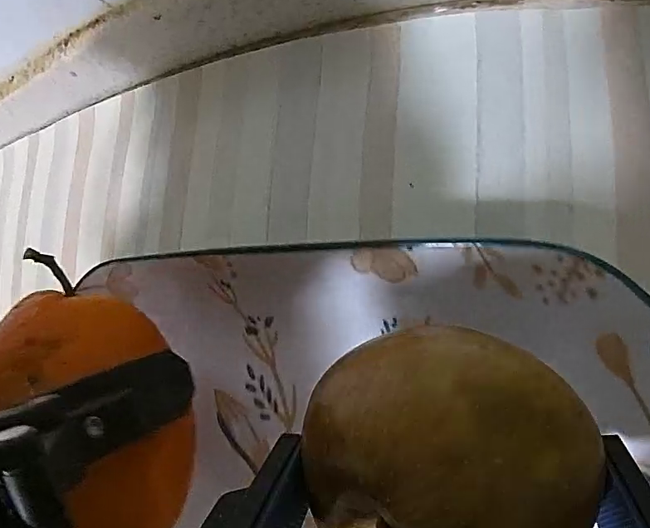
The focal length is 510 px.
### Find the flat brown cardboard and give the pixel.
I can't answer that: there isn't a flat brown cardboard in the photo.

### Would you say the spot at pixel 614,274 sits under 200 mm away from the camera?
Yes.

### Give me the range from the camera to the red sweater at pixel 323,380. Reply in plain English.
I'd need a view that shows the red sweater, and this one doesn't.

